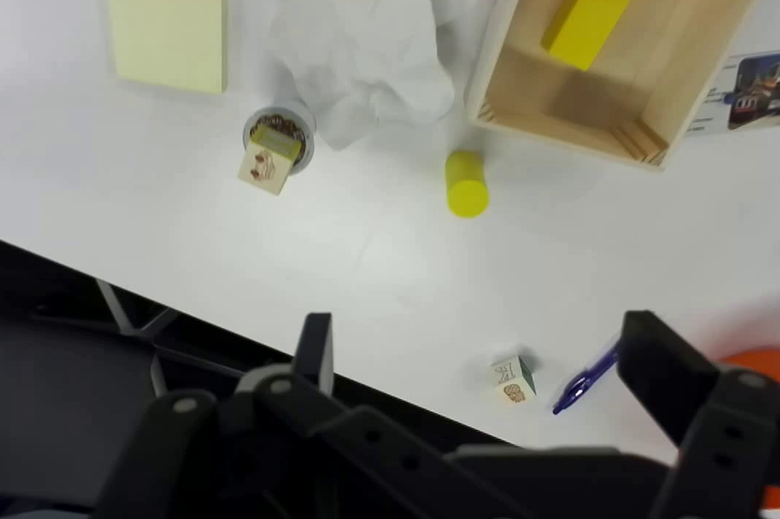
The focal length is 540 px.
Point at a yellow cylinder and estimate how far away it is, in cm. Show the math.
Position in the image: (467, 190)
Edges: (447, 185), (485, 182)
Span in pixels = sqrt((485 - 447)**2 + (185 - 182)**2) = 38 px
True span ~ 2.6 cm
Depth = focal length * true span / span in pixels = 540 * 2.6 / 38 = 36.9 cm
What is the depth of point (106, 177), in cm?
45.3
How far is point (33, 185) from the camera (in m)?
0.466
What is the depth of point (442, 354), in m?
0.520
